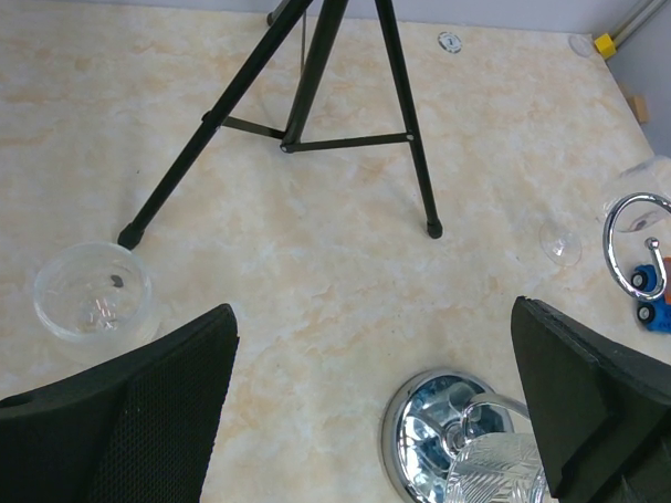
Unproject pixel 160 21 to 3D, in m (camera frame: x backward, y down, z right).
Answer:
(-0.598, -0.280, -0.211)

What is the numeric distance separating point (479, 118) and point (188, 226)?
17.22 inches

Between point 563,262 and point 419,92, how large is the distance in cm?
31.1

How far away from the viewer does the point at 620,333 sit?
1.982ft

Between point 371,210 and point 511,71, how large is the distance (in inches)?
15.17

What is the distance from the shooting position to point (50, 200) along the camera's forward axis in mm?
480

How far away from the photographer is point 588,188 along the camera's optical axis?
2.274 ft

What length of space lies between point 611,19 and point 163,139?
81.4cm

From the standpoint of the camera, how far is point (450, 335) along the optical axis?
537 mm

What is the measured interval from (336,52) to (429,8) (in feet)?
0.583

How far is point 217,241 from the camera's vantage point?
507 millimetres

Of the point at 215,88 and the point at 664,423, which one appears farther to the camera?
the point at 215,88

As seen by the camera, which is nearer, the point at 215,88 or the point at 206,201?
the point at 206,201

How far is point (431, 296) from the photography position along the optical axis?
0.549 metres

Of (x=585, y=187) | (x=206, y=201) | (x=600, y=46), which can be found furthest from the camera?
(x=600, y=46)

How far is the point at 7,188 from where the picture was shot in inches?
18.67

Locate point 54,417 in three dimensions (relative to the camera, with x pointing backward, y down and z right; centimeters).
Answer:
(-6.7, 2.2, -3.7)

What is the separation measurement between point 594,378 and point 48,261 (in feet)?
1.586

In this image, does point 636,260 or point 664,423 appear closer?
point 664,423

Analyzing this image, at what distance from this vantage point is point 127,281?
41.3 centimetres

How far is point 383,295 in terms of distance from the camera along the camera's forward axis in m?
0.534

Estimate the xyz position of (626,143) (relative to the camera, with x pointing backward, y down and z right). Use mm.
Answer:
(-763, -184, 493)

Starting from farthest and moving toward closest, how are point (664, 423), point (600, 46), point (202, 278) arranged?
point (600, 46) > point (202, 278) > point (664, 423)
